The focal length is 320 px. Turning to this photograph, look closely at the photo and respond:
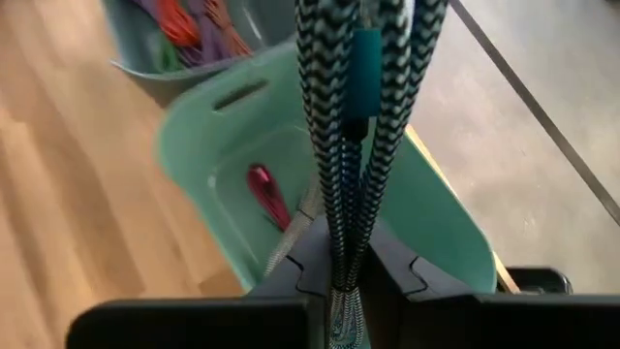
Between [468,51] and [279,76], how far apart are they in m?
1.69

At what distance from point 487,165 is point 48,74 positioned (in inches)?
61.20

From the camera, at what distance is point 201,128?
0.28 m

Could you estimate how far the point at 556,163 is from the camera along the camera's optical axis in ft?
4.99

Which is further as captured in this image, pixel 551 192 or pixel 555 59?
pixel 555 59

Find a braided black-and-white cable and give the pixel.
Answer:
(345, 126)

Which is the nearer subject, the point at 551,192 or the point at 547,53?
the point at 551,192

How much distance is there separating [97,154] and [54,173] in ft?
0.15

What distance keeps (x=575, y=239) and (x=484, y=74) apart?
0.90m

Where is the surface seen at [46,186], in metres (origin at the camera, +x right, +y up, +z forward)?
(-0.292, -0.012, 0.338)

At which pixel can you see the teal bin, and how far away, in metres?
[290,184], 0.374 metres

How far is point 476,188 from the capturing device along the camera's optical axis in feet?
4.61

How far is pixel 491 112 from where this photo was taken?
5.088 ft

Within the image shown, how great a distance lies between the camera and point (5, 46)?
37.8 cm

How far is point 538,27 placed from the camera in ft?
5.89

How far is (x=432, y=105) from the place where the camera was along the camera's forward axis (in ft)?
4.98

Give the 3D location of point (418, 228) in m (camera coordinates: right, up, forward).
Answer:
(0.109, -0.056, 0.336)

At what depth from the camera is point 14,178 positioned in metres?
0.34

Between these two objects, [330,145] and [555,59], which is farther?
[555,59]
